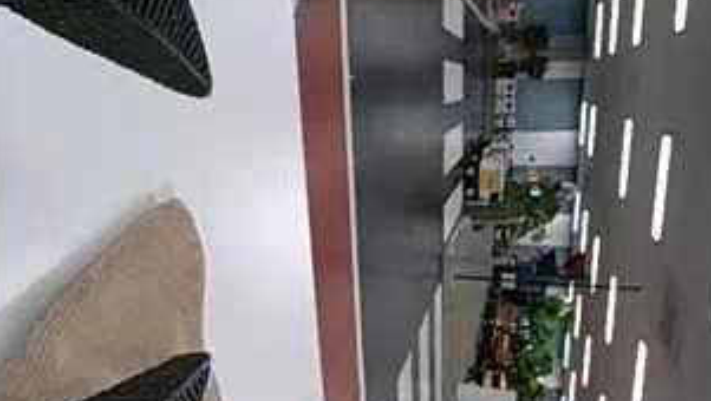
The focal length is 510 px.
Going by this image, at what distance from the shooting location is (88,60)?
0.33m

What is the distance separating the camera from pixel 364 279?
3683mm

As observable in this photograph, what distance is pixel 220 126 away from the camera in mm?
459

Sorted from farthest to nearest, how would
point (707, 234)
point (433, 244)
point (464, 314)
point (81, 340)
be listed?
point (464, 314), point (433, 244), point (707, 234), point (81, 340)

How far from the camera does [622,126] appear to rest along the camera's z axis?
848.4 cm

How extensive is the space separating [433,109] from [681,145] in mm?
2745

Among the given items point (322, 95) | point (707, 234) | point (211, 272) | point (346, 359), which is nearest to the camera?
point (211, 272)

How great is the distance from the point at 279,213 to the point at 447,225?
6727mm

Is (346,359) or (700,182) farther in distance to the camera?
(700,182)

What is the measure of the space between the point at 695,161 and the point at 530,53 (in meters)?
9.92

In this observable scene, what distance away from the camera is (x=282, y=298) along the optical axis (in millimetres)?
573

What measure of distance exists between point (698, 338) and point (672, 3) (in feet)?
13.19

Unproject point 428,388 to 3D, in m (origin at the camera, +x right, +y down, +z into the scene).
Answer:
(0.890, 2.275, 6.029)

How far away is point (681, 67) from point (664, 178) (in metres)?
1.26

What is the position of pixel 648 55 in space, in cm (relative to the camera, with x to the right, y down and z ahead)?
(414.2, -206.6, 687.9)

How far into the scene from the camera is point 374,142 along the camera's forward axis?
3.79 metres

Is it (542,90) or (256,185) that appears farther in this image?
(542,90)

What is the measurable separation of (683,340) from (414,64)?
3896 mm

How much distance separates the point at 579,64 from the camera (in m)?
13.50

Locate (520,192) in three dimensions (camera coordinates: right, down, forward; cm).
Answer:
(309.8, -15.5, 930.4)

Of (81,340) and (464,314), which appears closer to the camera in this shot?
(81,340)

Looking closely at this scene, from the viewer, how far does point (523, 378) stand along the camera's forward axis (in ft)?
33.26

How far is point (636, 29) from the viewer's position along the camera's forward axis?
25.139 ft
